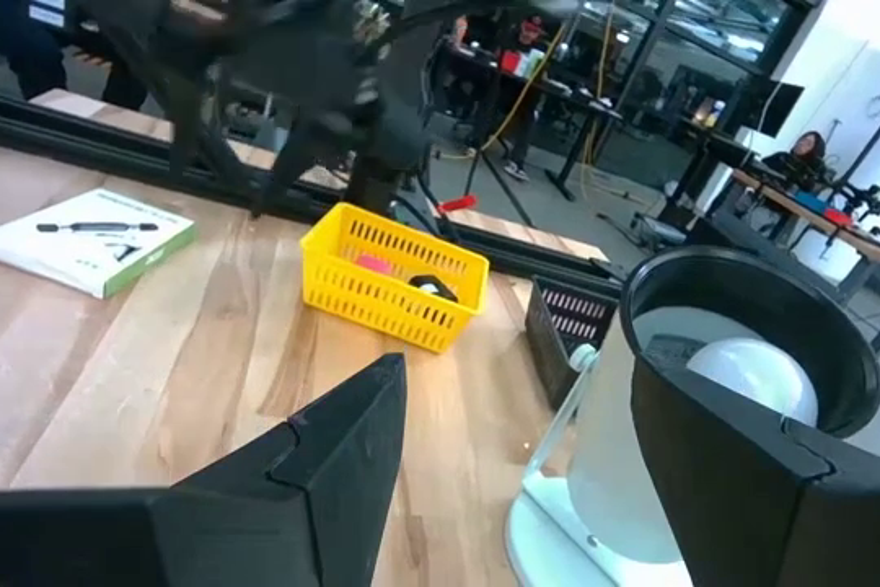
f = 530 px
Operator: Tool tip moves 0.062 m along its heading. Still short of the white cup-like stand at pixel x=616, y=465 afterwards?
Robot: Yep.
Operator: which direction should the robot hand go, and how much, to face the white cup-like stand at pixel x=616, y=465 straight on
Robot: Right by 0.053 m, down by 0.108 m.
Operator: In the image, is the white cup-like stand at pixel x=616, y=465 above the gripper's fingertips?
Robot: Nope.
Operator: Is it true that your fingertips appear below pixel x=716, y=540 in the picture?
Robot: Nope.
